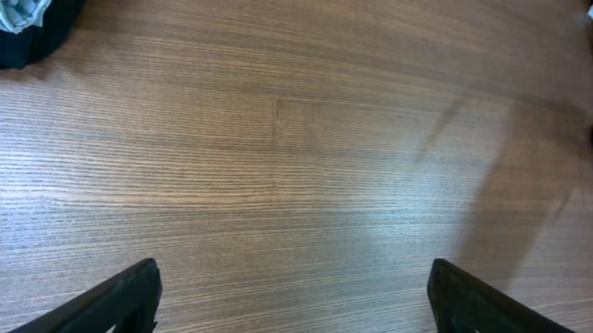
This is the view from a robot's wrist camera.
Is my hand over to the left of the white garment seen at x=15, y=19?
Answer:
No
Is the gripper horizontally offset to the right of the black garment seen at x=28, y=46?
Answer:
Yes
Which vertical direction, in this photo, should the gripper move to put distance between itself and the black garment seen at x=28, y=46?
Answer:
Down
